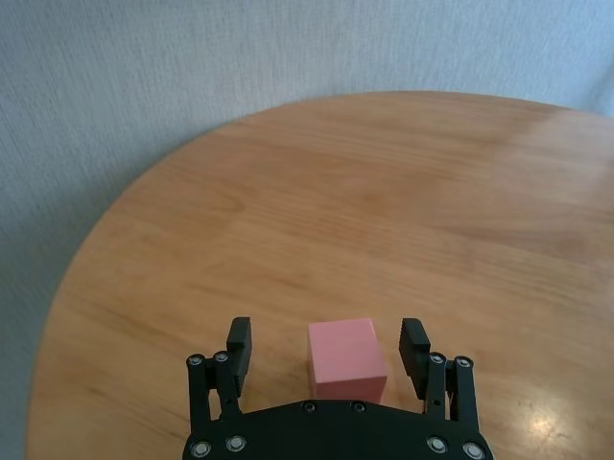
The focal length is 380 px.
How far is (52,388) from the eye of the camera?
0.183m

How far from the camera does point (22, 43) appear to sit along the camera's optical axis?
28.3 centimetres

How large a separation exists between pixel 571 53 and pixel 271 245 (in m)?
1.082

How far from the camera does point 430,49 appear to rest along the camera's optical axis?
0.587 m

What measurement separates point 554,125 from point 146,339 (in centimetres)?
45.7

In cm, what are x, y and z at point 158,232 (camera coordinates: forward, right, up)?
(27.6, -10.6, 0.1)

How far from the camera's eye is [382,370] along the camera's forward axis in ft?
0.513

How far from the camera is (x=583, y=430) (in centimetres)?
16.6

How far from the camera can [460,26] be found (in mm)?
606

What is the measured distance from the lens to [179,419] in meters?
0.171

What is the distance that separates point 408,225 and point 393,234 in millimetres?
16

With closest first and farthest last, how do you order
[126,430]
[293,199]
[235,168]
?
1. [126,430]
2. [293,199]
3. [235,168]

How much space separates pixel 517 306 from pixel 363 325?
0.110 m

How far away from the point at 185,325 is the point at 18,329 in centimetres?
29.9

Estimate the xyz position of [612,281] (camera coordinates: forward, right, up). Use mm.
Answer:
(235, 196, -30)

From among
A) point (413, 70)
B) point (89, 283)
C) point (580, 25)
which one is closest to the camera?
point (89, 283)

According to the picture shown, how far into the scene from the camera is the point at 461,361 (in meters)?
0.140

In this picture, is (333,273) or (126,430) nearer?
(126,430)

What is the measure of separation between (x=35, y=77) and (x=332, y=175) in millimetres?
254

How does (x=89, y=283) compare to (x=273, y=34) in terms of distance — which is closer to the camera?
(x=89, y=283)

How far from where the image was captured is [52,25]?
288 mm

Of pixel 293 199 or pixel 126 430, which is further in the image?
pixel 293 199

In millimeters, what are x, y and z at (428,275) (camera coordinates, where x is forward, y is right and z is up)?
(240, 80, -27)
